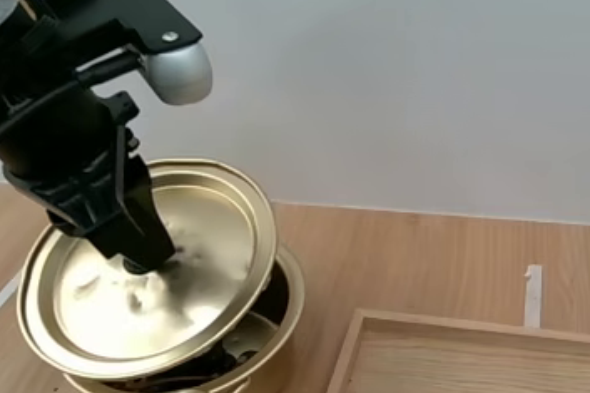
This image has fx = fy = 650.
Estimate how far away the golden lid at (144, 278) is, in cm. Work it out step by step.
Actual span ≈ 16.4 cm
Endpoints: (34, 349), (267, 200)
Span in the image = sqrt((267 - 34)^2 + (349 - 200)^2) = 277 px
Distance from the camera = focal length * actual span / span in the image = 650 * 16.4 / 277 = 38.5 cm
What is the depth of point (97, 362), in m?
0.373
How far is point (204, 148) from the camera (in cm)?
60.6
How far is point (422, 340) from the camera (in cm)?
48.0
